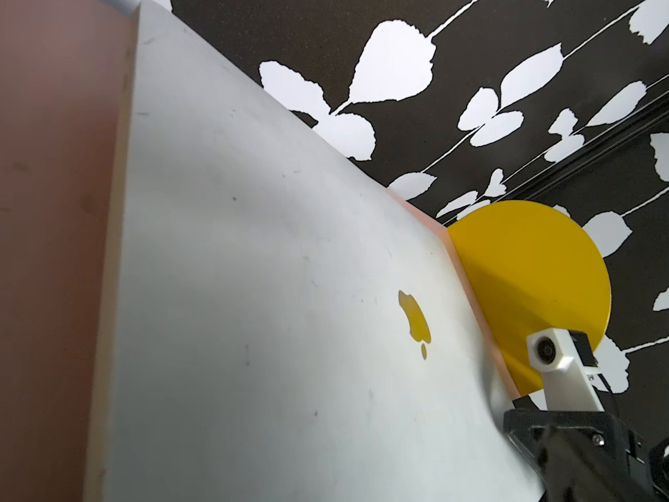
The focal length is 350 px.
| L/R of the lid @ (x=286, y=321) w.r.t. gripper | left |
| the lid @ (x=286, y=321) offset from the fingertips along pointing direction (centimetres) | 3.6 |
